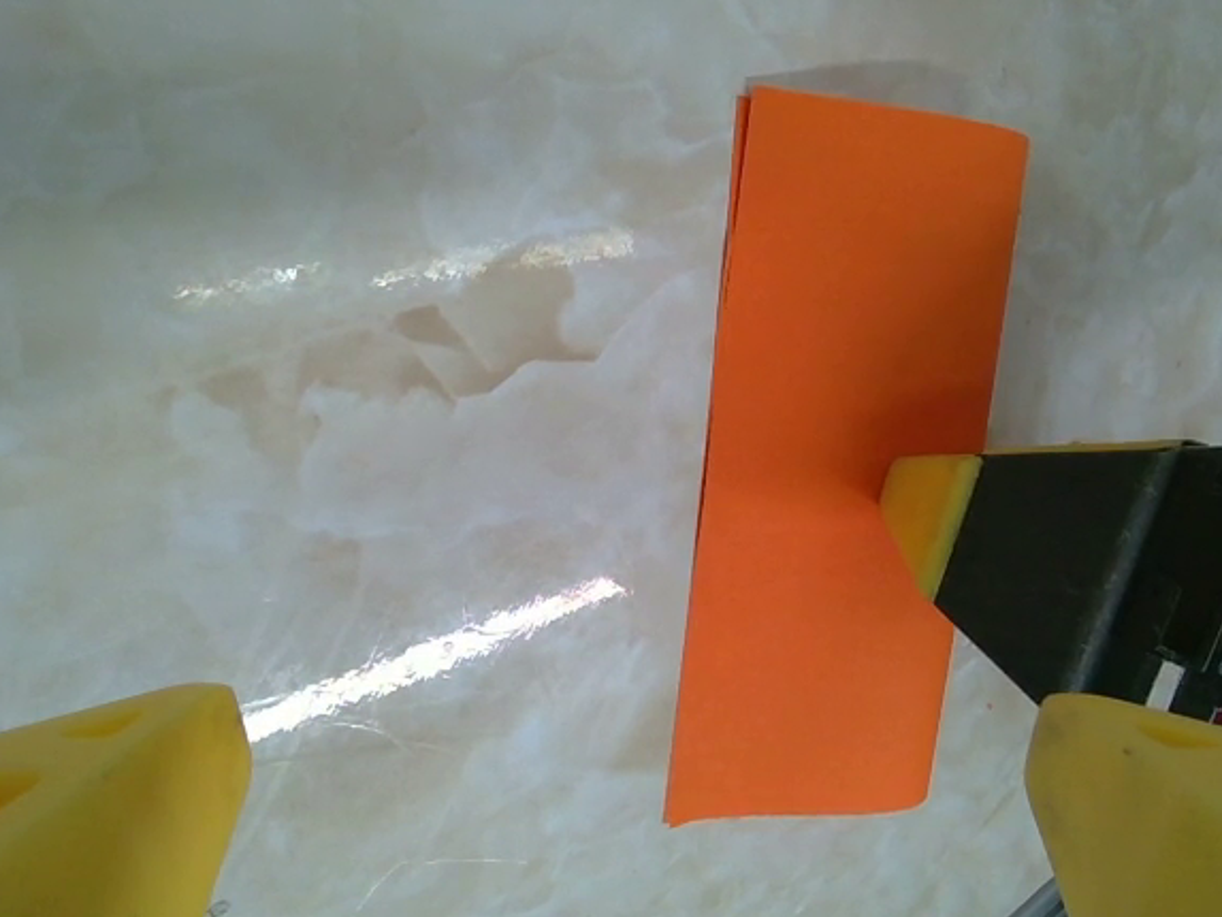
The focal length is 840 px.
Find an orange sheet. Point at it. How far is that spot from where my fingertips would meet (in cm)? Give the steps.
Where the fingertips would meet: at (639, 731), depth ≈ 9.4 cm
Orange sheet: at (871, 235), depth ≈ 23.0 cm
Forward = object depth - fingertip depth = 23.0 - 9.4 = 13.6 cm
Right of the fingertips ≈ 6.5 cm
Down from the fingertips ≈ -8.6 cm
Distance = √(forward² + right² + down²) = √(13.6² + 6.5² + (-8.6)²) = 17.4 cm
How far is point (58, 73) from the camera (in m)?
0.126
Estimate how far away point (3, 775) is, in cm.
7.0
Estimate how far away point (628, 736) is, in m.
0.212
